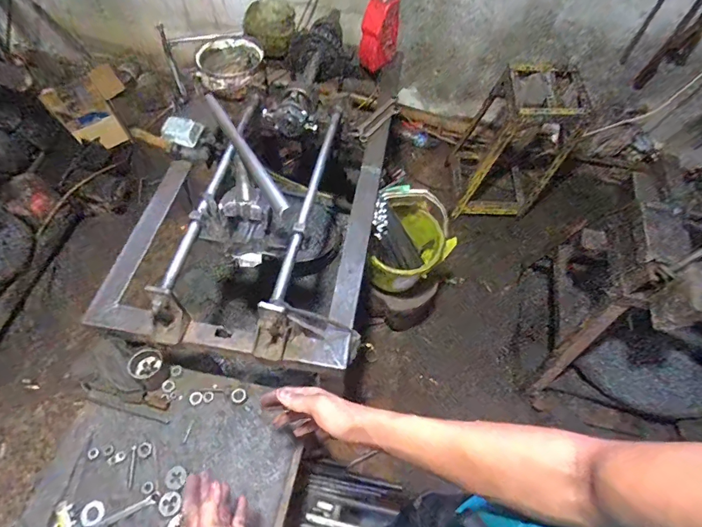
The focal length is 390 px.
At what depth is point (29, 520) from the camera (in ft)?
2.13

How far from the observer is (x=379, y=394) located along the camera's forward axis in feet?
4.60

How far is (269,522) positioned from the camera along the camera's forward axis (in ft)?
2.20

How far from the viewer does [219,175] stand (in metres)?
0.80

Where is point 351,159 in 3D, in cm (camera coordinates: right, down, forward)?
(0.2, -28.0, 106.5)

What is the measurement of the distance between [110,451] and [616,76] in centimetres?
224.1

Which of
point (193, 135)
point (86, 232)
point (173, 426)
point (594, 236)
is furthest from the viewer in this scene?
point (86, 232)

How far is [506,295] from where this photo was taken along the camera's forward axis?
4.966 ft

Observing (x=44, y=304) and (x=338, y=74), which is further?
(x=44, y=304)

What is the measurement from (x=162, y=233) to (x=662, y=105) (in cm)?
230.6

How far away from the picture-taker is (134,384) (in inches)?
28.71

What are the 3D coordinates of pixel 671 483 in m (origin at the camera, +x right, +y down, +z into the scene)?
(0.214, 0.147, 0.263)

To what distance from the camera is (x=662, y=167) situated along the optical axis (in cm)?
195.1

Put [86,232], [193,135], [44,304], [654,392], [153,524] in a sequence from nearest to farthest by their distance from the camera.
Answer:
1. [153,524]
2. [193,135]
3. [654,392]
4. [44,304]
5. [86,232]

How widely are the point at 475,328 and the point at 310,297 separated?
65.4 centimetres

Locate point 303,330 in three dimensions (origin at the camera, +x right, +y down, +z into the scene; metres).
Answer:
(-0.089, 0.127, 0.741)

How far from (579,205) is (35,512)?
1873 mm

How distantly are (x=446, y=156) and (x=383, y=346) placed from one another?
102.7cm

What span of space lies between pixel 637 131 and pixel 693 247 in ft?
3.93

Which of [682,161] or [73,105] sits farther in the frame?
[73,105]

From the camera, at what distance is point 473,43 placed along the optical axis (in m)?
1.79

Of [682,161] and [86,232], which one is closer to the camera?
[86,232]

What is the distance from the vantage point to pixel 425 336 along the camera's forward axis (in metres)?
1.46
